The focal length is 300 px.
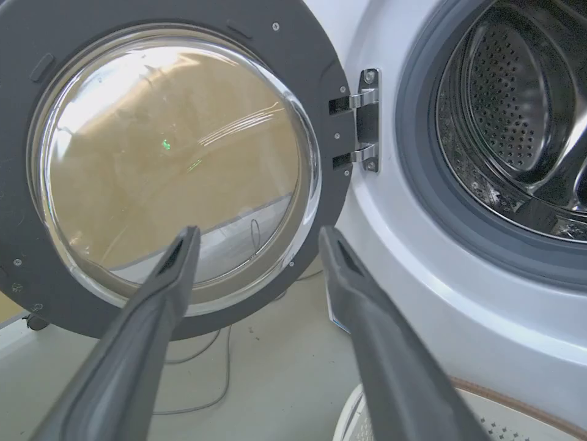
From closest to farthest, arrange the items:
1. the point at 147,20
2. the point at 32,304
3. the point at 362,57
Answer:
1. the point at 147,20
2. the point at 32,304
3. the point at 362,57

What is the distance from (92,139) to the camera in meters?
0.259

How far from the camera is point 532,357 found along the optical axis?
15.10 inches

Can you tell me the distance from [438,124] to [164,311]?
441 millimetres

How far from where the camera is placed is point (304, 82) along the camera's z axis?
0.352 meters

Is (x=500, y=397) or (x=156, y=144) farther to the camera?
(x=500, y=397)

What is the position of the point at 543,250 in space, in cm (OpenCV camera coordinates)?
(28.0, 3.4, 36.5)

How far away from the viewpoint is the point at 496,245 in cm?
38.9

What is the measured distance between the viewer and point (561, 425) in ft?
1.240

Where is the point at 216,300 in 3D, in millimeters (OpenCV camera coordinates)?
(-88, 91, 333)

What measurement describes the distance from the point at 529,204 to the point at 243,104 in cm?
63.6

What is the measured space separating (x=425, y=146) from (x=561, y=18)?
382 millimetres

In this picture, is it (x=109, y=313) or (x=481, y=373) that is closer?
(x=109, y=313)

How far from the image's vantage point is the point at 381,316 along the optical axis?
76mm

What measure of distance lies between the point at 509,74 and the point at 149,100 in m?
0.681

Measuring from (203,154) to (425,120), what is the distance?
28.7 cm

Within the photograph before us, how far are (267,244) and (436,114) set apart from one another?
0.911ft

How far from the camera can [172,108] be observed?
277mm

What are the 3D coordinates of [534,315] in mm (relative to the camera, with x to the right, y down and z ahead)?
(282, 111, 378)

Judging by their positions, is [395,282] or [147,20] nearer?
[147,20]

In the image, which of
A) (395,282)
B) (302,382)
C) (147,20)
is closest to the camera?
(147,20)

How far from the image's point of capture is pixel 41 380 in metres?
0.634

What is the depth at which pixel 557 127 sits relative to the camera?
592 millimetres
